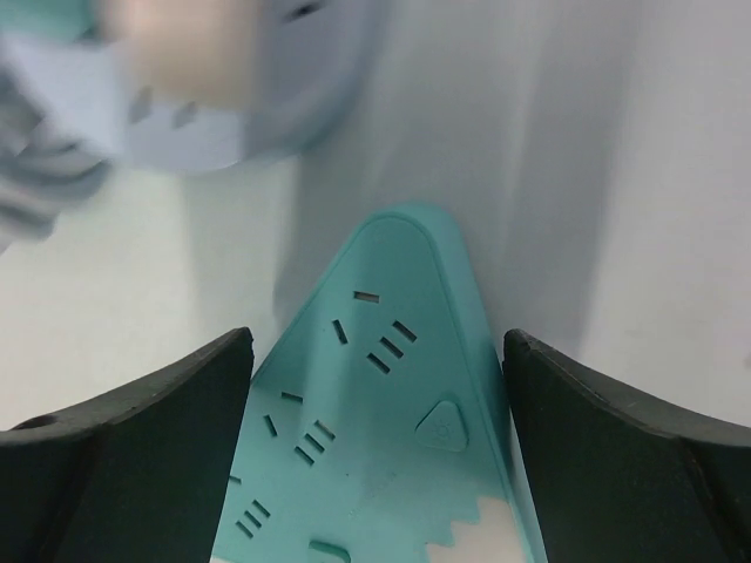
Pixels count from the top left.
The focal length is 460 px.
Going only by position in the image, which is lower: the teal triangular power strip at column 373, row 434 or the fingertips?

The teal triangular power strip at column 373, row 434

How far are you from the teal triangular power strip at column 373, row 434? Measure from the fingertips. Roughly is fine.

Around 0.03 meters

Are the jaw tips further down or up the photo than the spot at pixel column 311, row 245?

Down

